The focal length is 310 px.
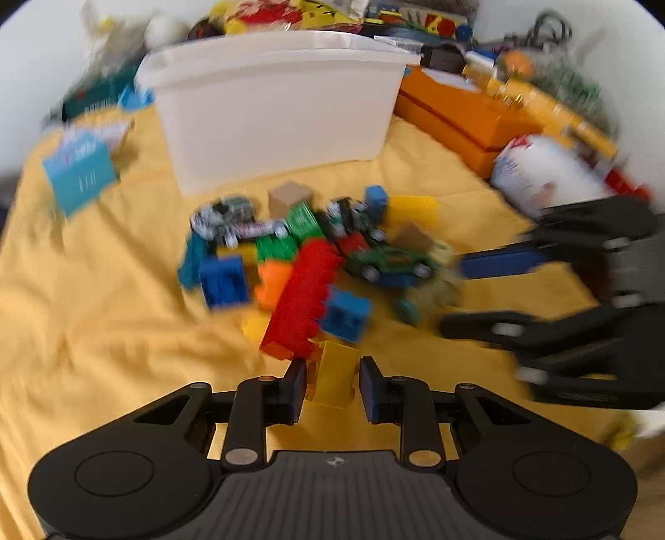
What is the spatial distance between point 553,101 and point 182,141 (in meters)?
0.505

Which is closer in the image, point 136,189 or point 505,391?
point 505,391

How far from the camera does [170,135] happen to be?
214 millimetres

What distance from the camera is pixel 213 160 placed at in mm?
256

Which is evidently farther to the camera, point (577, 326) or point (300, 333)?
point (300, 333)

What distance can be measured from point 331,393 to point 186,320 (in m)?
0.122

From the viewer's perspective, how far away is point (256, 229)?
0.754 feet

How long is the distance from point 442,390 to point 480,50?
583 millimetres

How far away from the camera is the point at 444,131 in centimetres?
38.1

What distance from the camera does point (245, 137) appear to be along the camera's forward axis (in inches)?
9.90

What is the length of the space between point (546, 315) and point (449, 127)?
0.290 m

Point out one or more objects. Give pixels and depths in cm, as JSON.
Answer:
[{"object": "wrinkled yellow cloth", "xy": [96, 291], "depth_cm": 20.2}]

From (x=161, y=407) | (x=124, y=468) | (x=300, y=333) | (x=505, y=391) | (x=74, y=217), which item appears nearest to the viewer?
(x=124, y=468)

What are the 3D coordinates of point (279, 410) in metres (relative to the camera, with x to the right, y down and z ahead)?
(-0.017, 0.038, 0.098)

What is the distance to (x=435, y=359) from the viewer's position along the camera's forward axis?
0.672 feet

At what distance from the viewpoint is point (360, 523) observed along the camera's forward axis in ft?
0.141

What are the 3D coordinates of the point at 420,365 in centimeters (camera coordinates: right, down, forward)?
(6.0, 4.7, 20.1)

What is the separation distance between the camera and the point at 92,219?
239mm
